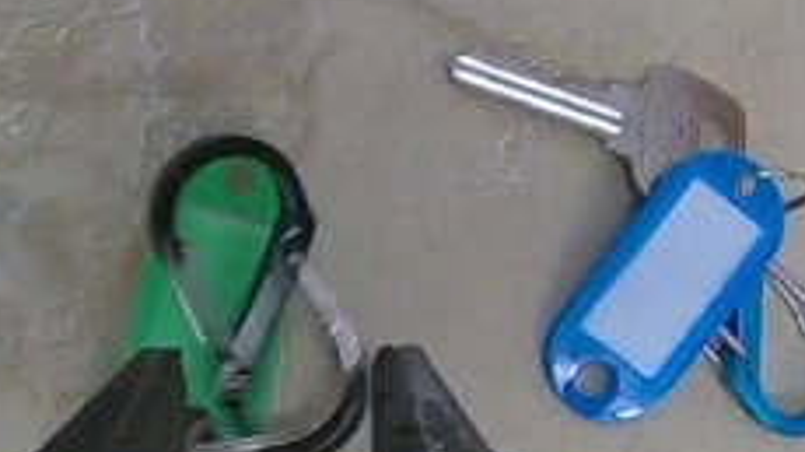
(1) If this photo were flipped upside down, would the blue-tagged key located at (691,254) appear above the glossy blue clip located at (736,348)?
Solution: no
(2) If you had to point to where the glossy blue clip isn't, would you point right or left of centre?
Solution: left
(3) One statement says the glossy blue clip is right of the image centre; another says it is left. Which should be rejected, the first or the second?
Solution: the second
